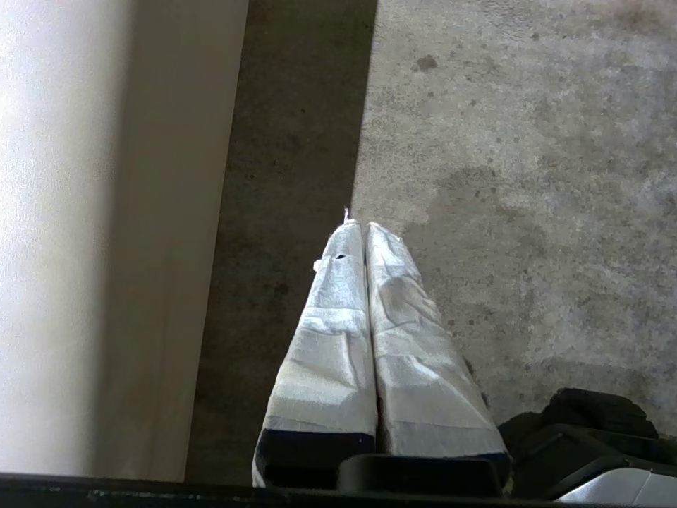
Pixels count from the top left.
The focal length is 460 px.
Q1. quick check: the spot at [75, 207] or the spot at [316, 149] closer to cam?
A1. The spot at [75, 207]

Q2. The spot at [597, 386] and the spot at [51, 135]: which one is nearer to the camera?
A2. The spot at [51, 135]

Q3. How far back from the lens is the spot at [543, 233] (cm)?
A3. Approximately 58.3 centimeters

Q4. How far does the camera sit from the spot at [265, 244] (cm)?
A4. Approximately 56.3 centimeters

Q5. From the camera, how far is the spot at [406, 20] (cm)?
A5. Approximately 57.0 centimeters

